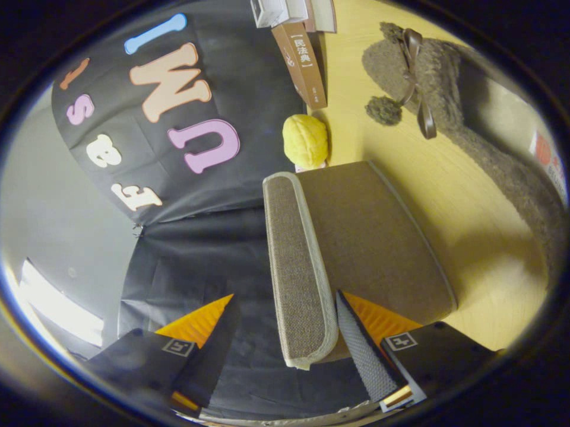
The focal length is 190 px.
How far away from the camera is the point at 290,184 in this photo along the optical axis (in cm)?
23.8

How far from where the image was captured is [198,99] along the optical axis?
0.613 m

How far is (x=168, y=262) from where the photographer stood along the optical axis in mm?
964

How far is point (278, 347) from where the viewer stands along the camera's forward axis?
1.853 ft

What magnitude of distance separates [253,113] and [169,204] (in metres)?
0.868

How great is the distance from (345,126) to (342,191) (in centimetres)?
21.3

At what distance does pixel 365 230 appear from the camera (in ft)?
0.626

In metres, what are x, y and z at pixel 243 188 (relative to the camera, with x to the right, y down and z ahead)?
(-0.242, -0.171, 1.116)

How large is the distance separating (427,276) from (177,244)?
3.975 ft

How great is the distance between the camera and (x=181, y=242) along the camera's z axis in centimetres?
105.4

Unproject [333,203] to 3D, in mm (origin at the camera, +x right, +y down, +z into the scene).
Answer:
(57, -13, 221)

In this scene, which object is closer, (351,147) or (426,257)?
(426,257)

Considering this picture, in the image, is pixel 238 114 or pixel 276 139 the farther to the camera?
pixel 276 139

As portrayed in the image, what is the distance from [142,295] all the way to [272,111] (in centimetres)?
131.7

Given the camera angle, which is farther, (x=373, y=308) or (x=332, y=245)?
(x=332, y=245)

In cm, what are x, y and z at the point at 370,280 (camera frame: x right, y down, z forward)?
(7.7, 6.9, 15.3)

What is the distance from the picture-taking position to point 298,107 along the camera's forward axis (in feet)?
2.393

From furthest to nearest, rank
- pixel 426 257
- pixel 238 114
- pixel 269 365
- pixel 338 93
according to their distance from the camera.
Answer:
pixel 238 114, pixel 269 365, pixel 338 93, pixel 426 257

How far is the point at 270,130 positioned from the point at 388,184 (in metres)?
0.732

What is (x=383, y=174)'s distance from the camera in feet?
0.903

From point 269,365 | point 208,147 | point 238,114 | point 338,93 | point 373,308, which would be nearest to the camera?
point 373,308

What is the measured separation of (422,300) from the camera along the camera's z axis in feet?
0.427

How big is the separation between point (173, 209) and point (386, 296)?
1358mm
